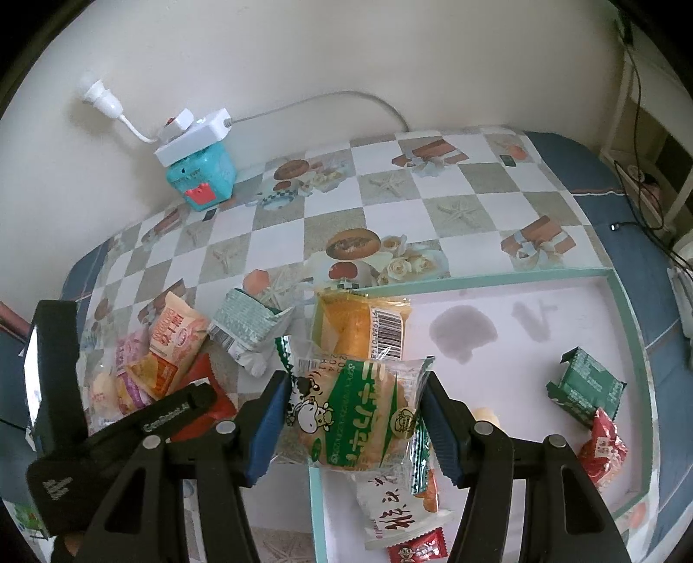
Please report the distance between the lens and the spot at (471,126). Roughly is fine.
Approx. 0.33m

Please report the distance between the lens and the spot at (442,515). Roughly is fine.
Approx. 0.13m

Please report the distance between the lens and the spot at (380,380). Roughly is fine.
Approx. 0.10m

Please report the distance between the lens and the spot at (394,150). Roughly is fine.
Approx. 0.32m

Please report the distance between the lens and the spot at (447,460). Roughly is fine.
Approx. 0.07m

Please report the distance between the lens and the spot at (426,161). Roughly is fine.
Approx. 0.30m

